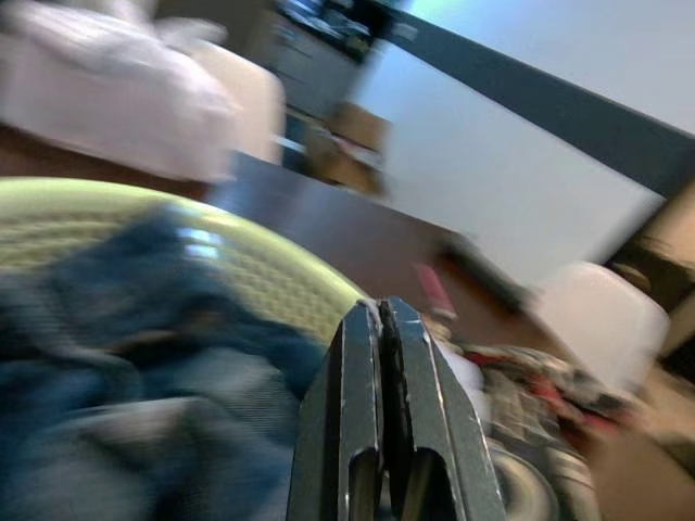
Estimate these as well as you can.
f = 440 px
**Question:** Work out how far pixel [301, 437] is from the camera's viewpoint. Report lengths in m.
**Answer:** 0.071 m

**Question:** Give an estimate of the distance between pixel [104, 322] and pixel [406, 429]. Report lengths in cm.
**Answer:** 21.4 cm

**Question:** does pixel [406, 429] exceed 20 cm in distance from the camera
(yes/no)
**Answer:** no

